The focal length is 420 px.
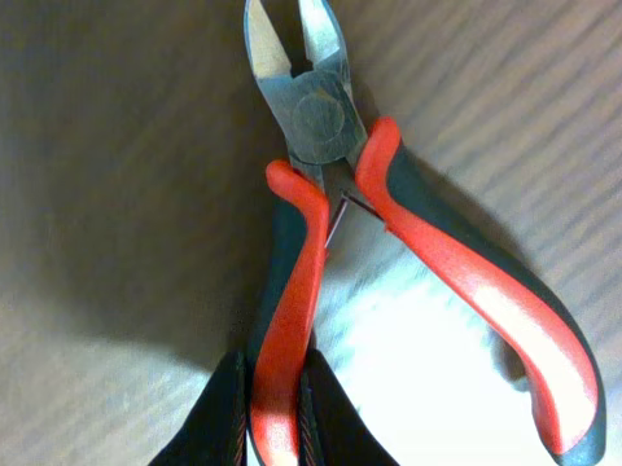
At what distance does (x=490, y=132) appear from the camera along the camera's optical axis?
0.082 meters

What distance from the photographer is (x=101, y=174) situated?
0.079m

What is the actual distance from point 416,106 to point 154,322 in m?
0.070

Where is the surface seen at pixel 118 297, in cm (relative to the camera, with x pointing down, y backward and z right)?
(1.4, -8.8, -4.2)

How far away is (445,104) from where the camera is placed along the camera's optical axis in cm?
8.0

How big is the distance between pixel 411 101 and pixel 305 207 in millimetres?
28

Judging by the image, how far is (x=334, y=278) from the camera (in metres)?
0.090

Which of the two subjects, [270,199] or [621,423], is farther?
[621,423]

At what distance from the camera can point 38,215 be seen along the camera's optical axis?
80 mm

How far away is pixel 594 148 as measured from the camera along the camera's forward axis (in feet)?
0.279

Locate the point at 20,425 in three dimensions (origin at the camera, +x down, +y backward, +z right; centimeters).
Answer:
(4.8, -9.8, -7.3)

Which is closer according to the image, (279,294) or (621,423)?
(279,294)

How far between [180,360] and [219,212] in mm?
37

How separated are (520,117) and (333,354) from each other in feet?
0.201

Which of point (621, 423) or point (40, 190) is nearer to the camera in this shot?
point (40, 190)

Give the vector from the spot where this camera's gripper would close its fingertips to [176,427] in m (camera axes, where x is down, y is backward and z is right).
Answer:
(0.014, -0.007, -0.023)

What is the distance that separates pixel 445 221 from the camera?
0.266ft

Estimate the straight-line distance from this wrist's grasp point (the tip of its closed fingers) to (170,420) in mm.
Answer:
28

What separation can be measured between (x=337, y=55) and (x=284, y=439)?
0.073 meters

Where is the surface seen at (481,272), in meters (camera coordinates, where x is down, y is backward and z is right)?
(0.007, -0.082, 0.031)

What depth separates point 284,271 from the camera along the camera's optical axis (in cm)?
8.2

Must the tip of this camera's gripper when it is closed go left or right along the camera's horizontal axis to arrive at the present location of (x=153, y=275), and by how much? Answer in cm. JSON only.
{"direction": "left", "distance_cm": 2.4}

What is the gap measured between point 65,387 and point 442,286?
0.090 m

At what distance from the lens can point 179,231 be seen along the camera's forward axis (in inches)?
3.30
